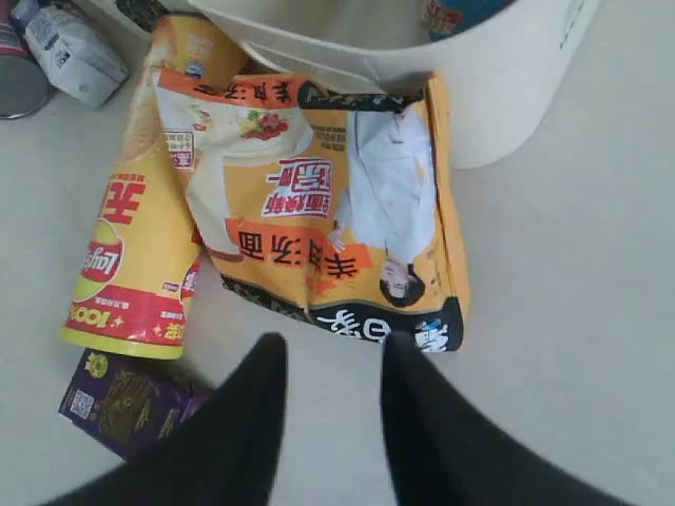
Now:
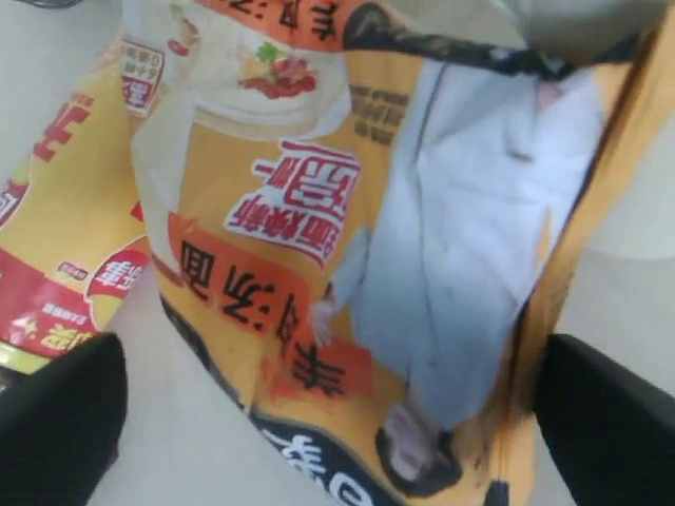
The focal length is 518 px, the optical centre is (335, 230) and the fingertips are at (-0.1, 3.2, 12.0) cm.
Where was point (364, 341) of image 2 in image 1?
[360, 240]
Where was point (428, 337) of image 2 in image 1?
[389, 224]
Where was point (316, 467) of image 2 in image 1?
[353, 325]
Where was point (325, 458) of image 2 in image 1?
[356, 316]
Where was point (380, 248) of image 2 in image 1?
[354, 196]
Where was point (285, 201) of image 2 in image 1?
[292, 191]
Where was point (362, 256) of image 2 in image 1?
[347, 202]
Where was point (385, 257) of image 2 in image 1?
[358, 199]
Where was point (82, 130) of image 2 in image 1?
[145, 197]
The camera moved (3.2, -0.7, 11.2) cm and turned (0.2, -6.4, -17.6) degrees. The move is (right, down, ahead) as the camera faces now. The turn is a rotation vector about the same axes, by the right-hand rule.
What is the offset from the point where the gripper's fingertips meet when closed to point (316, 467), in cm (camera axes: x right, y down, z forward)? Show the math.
Match in image 1: (353, 325)
Lens distortion: small
Without the rotation = (353, 325) rotated by (-0.2, 6.4, 17.6) degrees = (380, 337)
Parallax in y = 337 - 467 = -130 px
Pixels from centre = 337 - 230 = 107 px
Depth = (focal length * move down - pixels from centre * move ahead) / parallax = (518 * (-0.7) - 107 * 11.2) / (-130) = (-362.6 - 1198.4) / (-130) = -1561 / (-130) = 12.0 cm
Right of the camera = (x - centre x) * depth / focal length = (316 - 335) * 12.0 / 518 = -0.4 cm
Down from the camera = (y - centre y) * depth / focal length = (467 - 230) * 12.0 / 518 = 5.5 cm
Offset = (right, down, depth) - fingertips = (-0.4, 5.5, 12.0) - (-0.1, 3.2, 12.0) = (-0.3, 2.3, 0.0) cm
Between the fingers? no
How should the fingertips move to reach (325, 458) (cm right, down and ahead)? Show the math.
Match in image 1: (356, 316)
Lens distortion: small
Without the rotation = (356, 316) rotated by (-0.2, 6.4, 17.6) degrees = (386, 330)
Parallax in y = 330 - 458 = -128 px
Pixels from centre = 330 - 230 = 100 px
Depth = (focal length * move down - pixels from centre * move ahead) / parallax = (518 * (-0.7) - 100 * 11.2) / (-128) = (-362.6 - 1120) / (-128) = -1482.6 / (-128) = 11.6 cm
Right of the camera = (x - centre x) * depth / focal length = (325 - 335) * 11.6 / 518 = -0.2 cm
Down from the camera = (y - centre y) * depth / focal length = (458 - 230) * 11.6 / 518 = 5.1 cm
Offset = (right, down, depth) - fingertips = (-0.2, 5.1, 11.6) - (-0.1, 3.2, 12.0) = (-0.1, 1.9, -0.4) cm
Between the fingers? maybe
